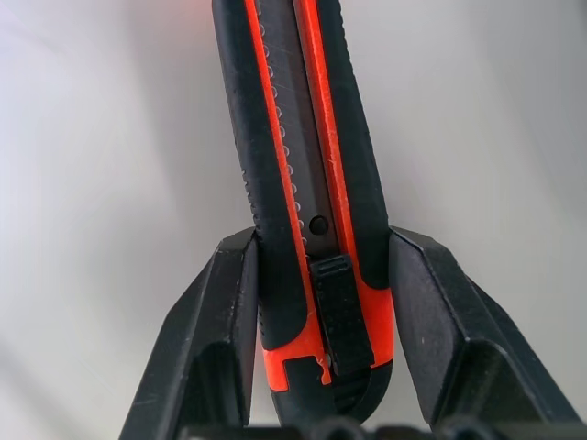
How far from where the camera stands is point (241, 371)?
68mm

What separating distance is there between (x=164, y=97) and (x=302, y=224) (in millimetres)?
59

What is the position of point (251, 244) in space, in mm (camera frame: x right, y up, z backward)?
(-10, -5, -87)

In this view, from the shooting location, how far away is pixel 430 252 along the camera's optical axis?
0.077 meters

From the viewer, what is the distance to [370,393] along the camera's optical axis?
0.099m

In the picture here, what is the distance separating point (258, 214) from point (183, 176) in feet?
0.112

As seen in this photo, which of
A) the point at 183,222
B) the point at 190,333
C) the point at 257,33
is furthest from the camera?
the point at 183,222

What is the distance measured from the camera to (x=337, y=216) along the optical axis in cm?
9.4

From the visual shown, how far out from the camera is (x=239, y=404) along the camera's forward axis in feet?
0.232

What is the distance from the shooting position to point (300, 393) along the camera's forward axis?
0.309ft

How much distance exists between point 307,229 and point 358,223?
13 mm

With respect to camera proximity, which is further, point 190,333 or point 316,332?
point 316,332

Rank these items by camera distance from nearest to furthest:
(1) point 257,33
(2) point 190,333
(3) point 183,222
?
(2) point 190,333
(1) point 257,33
(3) point 183,222

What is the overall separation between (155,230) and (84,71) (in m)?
0.052

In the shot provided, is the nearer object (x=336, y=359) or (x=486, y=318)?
(x=486, y=318)

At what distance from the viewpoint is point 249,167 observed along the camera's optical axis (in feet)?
0.295

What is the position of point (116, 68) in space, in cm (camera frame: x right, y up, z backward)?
(-5.4, 4.7, -10.8)

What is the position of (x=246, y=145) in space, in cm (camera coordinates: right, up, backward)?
(-1.2, 1.9, -9.0)

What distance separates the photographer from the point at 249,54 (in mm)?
90

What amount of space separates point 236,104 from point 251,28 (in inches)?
0.77

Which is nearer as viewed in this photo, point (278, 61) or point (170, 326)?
point (170, 326)

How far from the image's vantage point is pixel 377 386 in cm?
9.9

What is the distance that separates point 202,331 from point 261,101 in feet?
0.186
